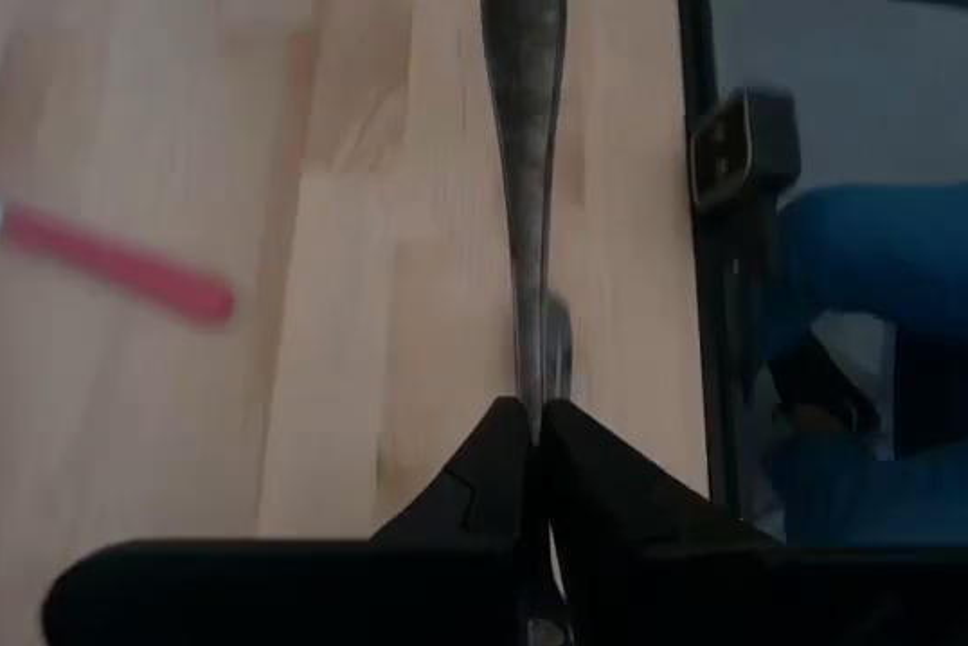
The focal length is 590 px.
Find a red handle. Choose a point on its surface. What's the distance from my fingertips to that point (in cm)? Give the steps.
Where the fingertips would meet: pixel (541, 431), depth ≈ 11.0 cm
Red handle: pixel (193, 294), depth ≈ 25.0 cm
Forward = object depth − fingertip depth = 25.0 − 11.0 = 14.0 cm
Right of the fingertips ≈ -13.7 cm
Down from the fingertips ≈ -3.4 cm
Total distance = √(forward² + right² + down²) = √(14.0² + (-13.7)² + (-3.4)²) = 19.9 cm
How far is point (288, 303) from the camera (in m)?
0.261
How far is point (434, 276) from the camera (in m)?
0.275
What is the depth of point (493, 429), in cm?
8.9
